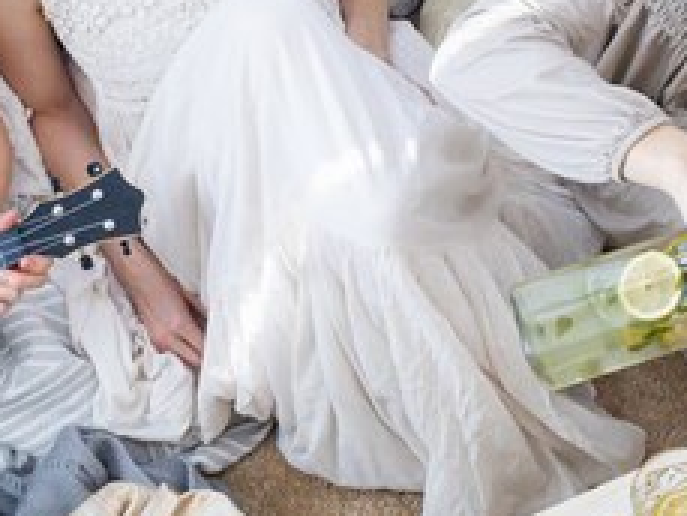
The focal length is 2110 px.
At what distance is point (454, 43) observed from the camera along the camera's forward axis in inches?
77.1

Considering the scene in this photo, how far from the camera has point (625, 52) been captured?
226cm

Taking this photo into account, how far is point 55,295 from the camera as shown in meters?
2.37

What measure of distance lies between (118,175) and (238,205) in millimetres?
207

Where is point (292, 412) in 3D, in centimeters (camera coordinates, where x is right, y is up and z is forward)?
(-6, -17, 230)

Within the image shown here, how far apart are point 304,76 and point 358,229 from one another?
0.17 m

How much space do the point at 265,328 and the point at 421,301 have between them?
0.60 feet

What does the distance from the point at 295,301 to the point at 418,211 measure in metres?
0.16

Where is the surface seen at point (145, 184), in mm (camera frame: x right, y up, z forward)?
(-212, 79, 2260)

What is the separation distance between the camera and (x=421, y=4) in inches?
103

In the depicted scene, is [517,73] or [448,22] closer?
[517,73]

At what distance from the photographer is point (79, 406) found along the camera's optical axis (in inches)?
91.4

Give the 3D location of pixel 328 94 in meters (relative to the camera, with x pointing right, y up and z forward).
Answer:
(-0.02, 0.16, 2.13)

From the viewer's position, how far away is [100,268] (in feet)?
7.76

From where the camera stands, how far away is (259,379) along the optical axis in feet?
7.42

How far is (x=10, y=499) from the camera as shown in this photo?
2.31m

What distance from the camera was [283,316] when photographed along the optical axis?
2185mm

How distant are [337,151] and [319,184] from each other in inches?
1.5

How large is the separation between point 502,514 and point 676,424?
28cm

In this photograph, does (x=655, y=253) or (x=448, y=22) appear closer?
(x=655, y=253)
